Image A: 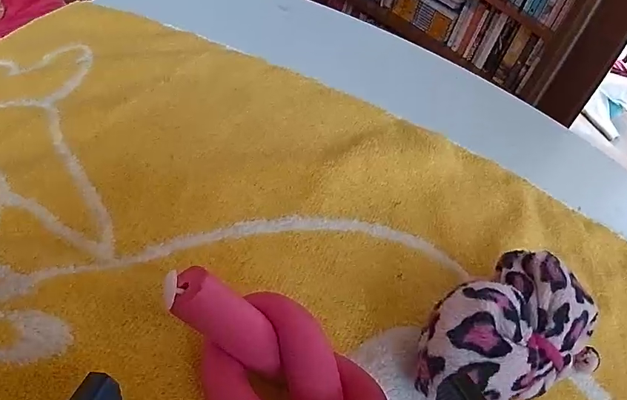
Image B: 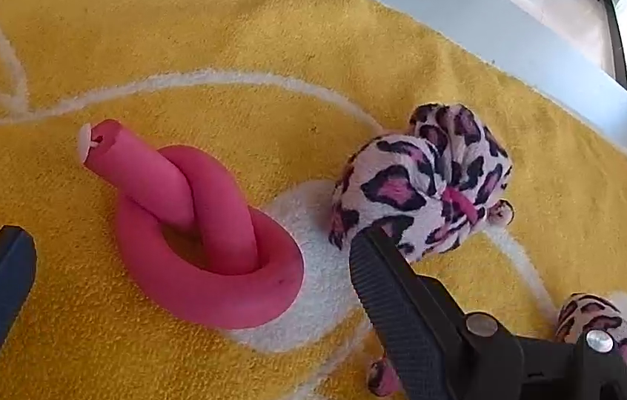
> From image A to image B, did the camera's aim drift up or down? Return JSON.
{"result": "down"}
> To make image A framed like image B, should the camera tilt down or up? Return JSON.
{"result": "down"}
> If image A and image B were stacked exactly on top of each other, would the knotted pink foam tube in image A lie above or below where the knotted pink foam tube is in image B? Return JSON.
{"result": "below"}
